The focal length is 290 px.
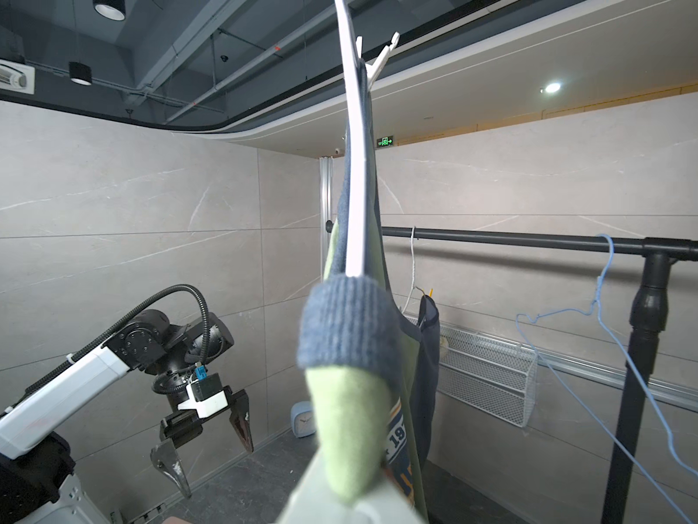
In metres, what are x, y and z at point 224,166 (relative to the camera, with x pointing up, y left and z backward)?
(0.264, 0.367, -0.884)

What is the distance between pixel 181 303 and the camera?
2.762ft

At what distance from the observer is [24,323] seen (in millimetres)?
622

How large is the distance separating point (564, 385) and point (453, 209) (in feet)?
1.60

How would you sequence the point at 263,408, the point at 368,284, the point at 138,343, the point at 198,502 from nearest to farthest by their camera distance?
the point at 368,284
the point at 138,343
the point at 198,502
the point at 263,408

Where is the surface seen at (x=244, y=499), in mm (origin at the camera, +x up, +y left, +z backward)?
(-47, 22, -63)

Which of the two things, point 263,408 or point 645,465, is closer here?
point 645,465

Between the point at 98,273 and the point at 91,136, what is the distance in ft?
0.94

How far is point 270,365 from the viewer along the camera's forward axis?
107.4 centimetres

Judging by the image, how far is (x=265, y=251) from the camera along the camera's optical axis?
3.312ft

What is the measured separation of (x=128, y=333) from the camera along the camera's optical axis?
450 millimetres

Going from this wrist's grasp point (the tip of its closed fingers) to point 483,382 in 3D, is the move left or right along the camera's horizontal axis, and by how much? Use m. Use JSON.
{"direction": "right", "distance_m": 0.330}

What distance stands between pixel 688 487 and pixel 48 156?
1.43 meters

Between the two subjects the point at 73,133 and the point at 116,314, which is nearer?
the point at 73,133

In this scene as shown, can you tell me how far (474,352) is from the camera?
0.79 metres

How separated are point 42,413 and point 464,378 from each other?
80.9 cm

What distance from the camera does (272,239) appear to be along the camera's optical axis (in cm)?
102.1

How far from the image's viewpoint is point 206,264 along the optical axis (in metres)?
0.88

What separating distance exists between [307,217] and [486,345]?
729mm

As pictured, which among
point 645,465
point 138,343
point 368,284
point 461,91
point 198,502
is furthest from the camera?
point 198,502

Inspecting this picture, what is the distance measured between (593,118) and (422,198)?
41.5 centimetres

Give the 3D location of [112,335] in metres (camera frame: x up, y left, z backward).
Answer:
(-0.103, 0.355, -0.451)

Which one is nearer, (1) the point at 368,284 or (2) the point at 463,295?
(1) the point at 368,284

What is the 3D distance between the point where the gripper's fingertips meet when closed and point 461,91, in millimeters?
615

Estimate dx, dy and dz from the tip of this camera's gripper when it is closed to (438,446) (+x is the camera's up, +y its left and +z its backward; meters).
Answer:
(-0.496, -0.284, -0.829)

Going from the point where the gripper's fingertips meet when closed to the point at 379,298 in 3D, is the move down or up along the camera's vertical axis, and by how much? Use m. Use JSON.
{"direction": "up", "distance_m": 0.044}

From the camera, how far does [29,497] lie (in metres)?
0.42
